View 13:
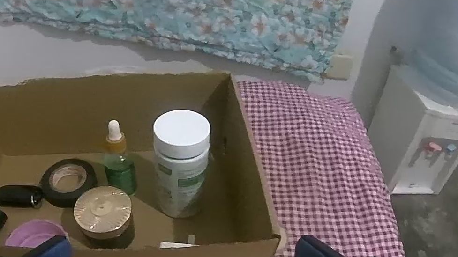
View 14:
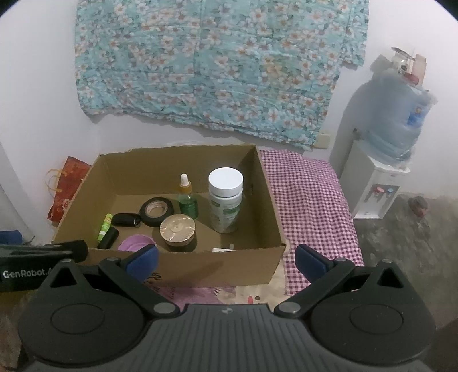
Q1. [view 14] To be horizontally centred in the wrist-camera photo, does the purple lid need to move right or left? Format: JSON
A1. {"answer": "right"}

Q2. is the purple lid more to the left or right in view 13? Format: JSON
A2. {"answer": "left"}

